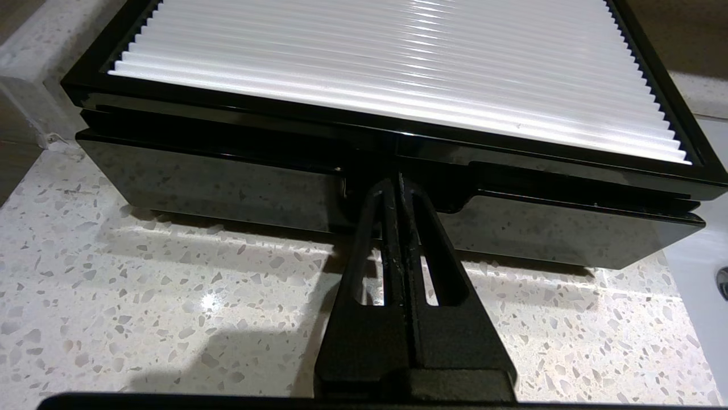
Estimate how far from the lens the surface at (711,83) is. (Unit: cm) The depth is 27 centimetres.
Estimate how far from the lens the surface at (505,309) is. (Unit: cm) The depth is 16 centimetres.
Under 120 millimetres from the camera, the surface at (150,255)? No
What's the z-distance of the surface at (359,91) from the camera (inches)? Depth: 5 inches.
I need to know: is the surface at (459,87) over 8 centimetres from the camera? Yes
